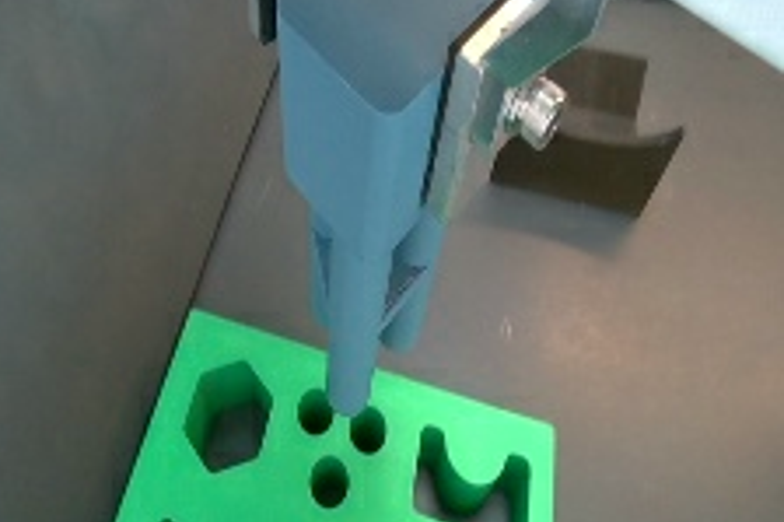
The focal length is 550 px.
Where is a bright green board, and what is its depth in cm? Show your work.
Pixel: (313, 492)
Edges: (131, 479), (551, 479)
Size in pixels = 551 − 131 = 420 px
True size ≈ 23.7 cm
Depth = focal length × true size ÷ size in pixels = 550 × 23.7 ÷ 420 = 31.0 cm
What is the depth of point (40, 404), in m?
0.326
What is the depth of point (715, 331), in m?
0.394
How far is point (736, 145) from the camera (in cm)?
47.0
